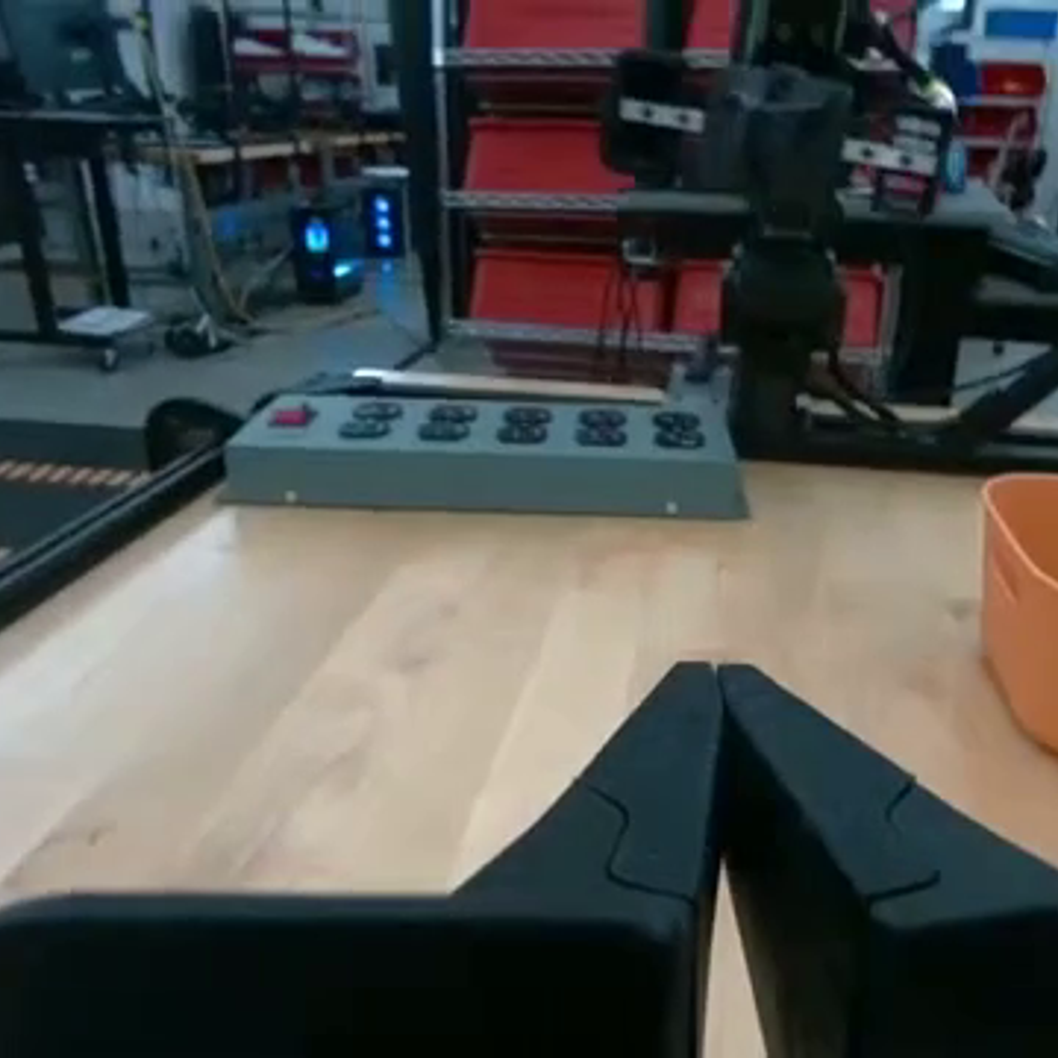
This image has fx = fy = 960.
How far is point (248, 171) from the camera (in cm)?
533.2
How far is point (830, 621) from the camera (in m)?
0.503
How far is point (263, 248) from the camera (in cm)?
533.9
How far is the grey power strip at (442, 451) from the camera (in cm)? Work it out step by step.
Actual span ≈ 32.2 cm
Edge pixels: (232, 445), (737, 461)
Span in the image = √((737 − 232)² + (461 − 445)²) = 505 px
Depth = focal length × actual span / span in the image = 960 × 32.2 / 505 = 61.2 cm
